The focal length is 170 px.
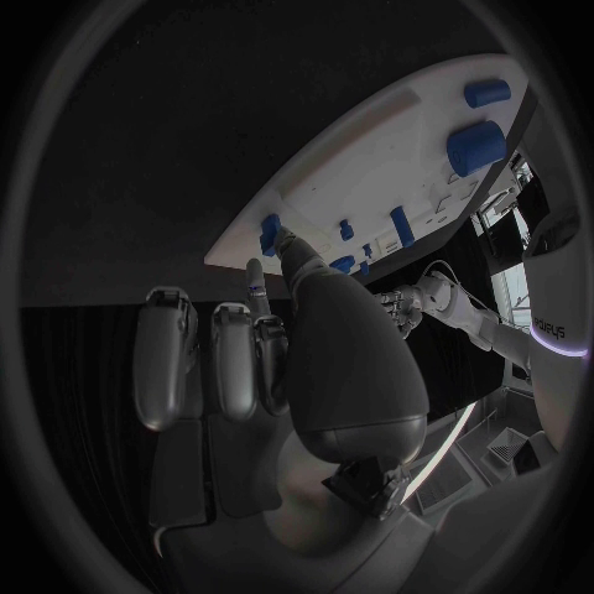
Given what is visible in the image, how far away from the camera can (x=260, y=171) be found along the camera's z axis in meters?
0.104

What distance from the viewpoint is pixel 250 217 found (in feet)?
0.437

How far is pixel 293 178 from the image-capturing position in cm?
10.3

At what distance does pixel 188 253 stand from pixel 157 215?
0.058 m

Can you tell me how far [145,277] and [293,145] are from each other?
200 millimetres

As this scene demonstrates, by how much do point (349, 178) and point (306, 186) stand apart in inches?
1.31

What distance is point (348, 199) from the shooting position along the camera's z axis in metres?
0.128

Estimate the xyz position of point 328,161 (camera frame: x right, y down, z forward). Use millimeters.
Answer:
(22, -67, 88)

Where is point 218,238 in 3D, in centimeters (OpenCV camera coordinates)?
(-7.4, -4.6, 15.2)

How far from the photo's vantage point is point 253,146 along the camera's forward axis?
86 mm

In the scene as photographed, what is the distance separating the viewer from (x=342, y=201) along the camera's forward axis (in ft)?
0.420

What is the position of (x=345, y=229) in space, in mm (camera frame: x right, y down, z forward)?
(52, -52, 154)

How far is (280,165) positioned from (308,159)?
0.021 m

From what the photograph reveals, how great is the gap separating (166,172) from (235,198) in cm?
5.5

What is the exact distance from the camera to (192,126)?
6.1cm

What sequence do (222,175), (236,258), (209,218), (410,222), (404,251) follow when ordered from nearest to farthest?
(222,175) < (209,218) < (236,258) < (410,222) < (404,251)

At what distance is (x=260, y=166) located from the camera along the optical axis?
0.100 m

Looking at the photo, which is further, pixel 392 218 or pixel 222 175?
pixel 392 218

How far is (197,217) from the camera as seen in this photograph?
119mm

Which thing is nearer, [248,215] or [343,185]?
[343,185]

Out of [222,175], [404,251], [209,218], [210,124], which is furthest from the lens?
[404,251]

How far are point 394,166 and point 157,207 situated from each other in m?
0.181

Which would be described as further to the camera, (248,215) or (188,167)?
(248,215)
